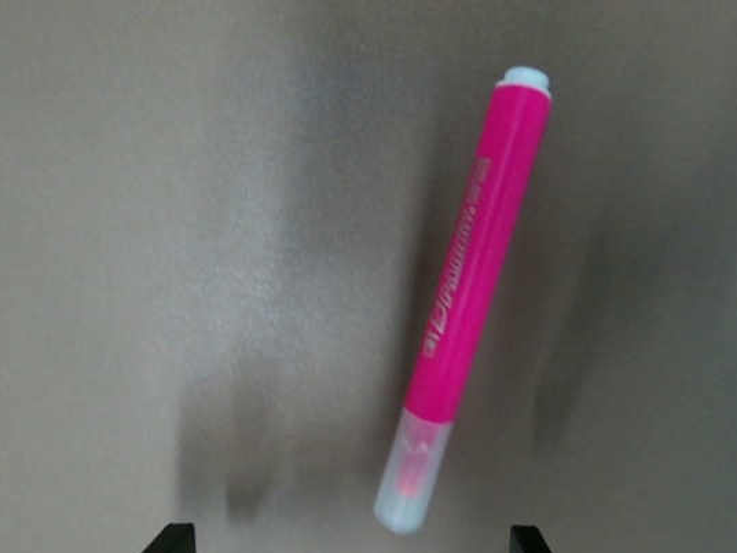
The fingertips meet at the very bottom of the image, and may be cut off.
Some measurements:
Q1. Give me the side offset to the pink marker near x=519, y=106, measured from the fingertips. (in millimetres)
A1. 41 right

